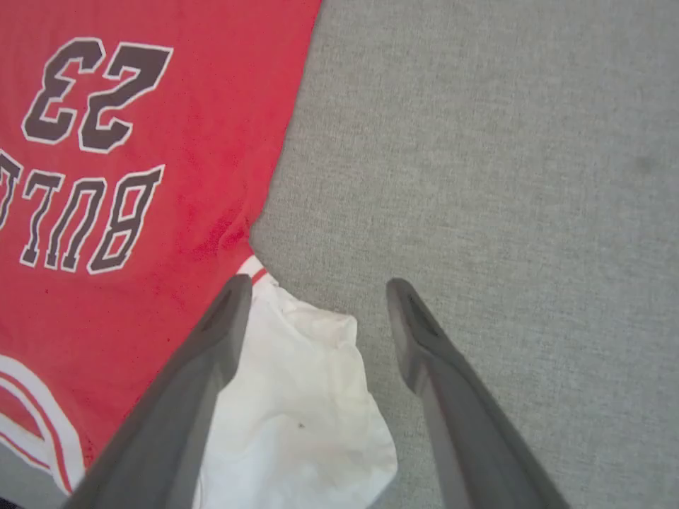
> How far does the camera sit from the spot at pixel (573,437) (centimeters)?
It's 17.2 cm away.
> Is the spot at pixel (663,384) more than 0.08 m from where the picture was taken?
yes
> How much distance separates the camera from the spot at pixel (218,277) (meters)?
Estimated at 0.182 m.
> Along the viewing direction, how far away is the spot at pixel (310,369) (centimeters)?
16.5 cm or so.
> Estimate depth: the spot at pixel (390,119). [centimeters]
Roughly 19.8 cm from the viewpoint.
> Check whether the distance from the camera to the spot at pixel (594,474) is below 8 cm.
no
